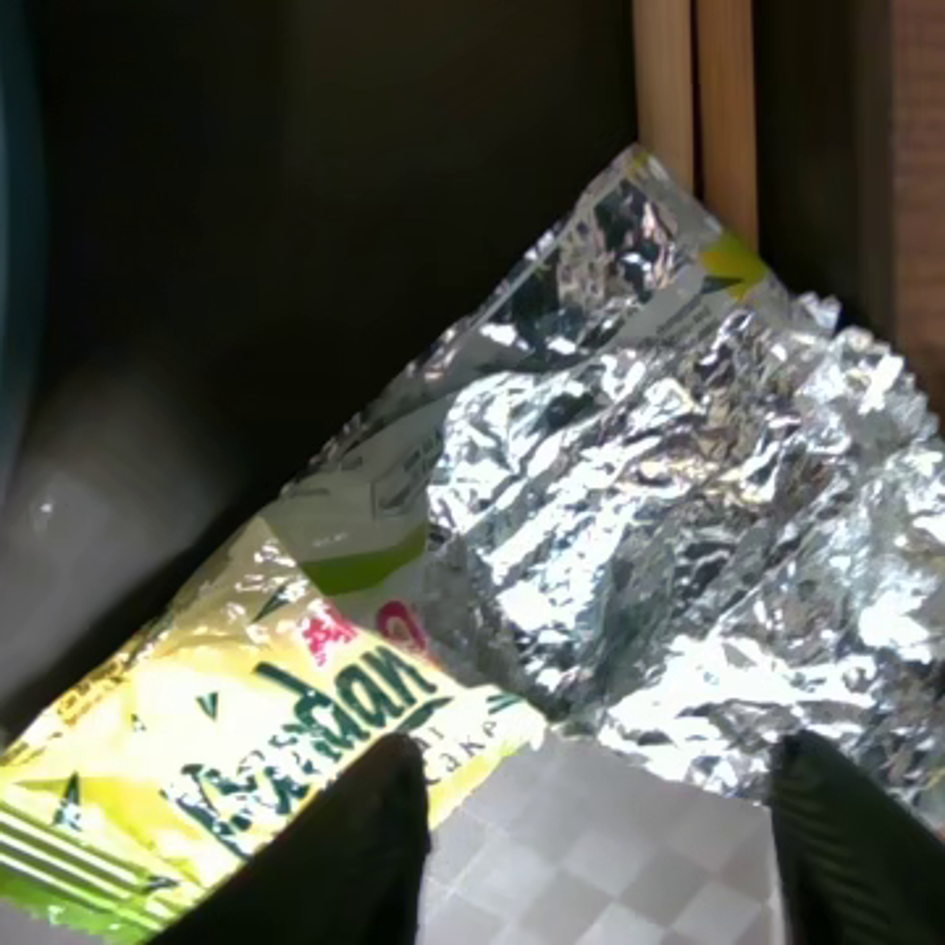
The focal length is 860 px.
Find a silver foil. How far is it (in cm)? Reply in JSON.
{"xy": [731, 576], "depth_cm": 11.0}
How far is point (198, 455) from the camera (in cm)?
11.8
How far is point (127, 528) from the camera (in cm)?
11.8
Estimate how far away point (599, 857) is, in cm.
14.4
